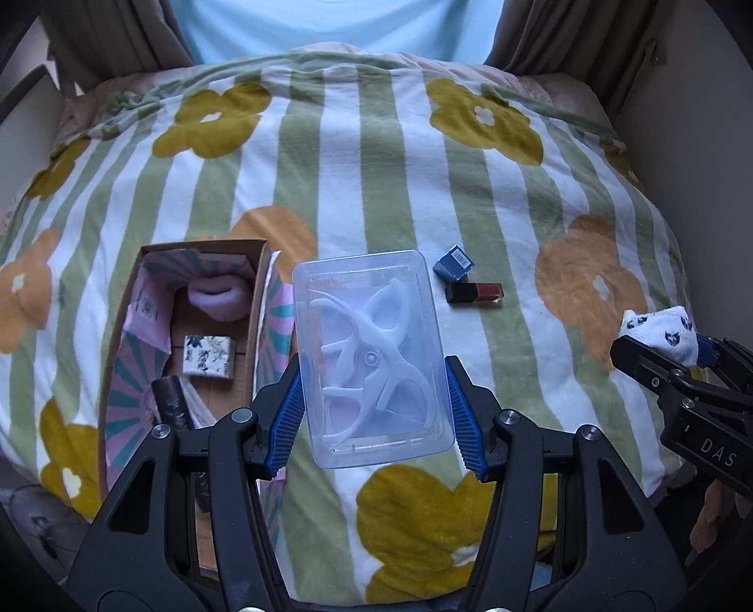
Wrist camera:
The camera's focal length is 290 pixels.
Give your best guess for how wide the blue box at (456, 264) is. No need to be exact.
About 5 centimeters across.

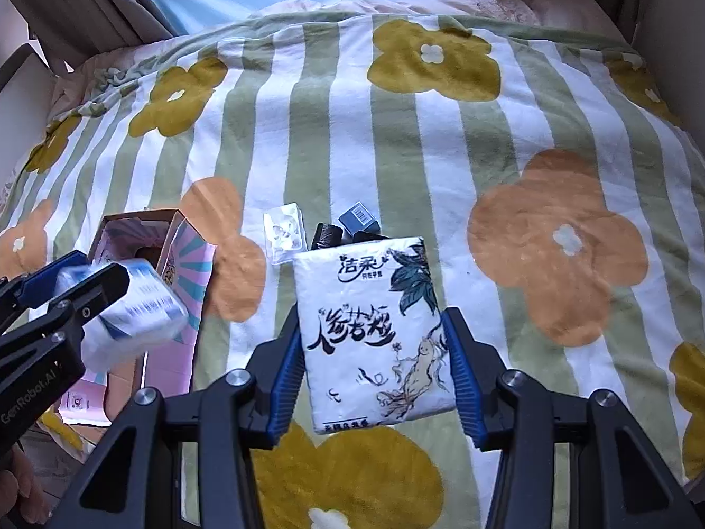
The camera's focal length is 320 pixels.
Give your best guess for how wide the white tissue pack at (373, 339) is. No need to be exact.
About 4 centimeters across.

